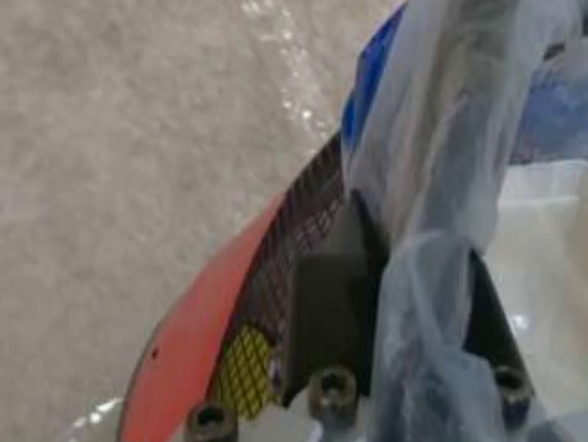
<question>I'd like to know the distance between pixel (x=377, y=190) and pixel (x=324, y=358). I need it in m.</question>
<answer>0.036 m</answer>
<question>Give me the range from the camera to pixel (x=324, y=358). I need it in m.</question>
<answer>0.106 m</answer>
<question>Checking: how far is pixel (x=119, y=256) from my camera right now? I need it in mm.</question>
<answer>419 mm</answer>
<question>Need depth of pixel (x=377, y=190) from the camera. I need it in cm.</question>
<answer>13.1 cm</answer>
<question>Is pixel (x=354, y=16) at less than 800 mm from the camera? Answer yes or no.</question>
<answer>Yes</answer>
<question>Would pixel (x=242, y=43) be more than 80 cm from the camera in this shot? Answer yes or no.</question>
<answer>No</answer>
